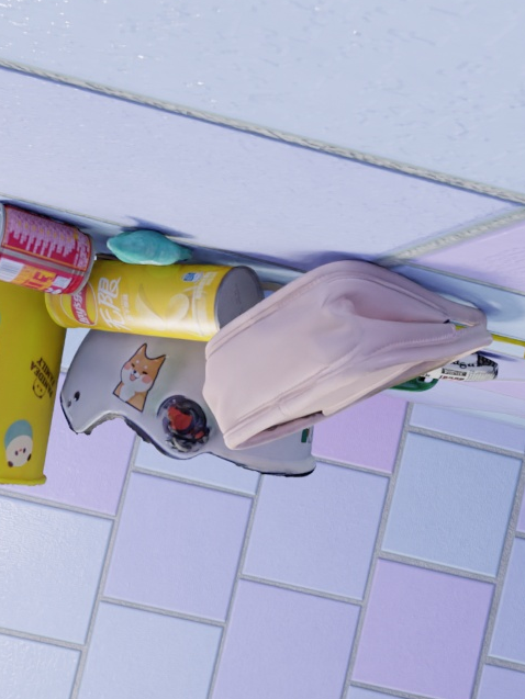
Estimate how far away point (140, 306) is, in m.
0.890
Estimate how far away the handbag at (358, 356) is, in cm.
82.3
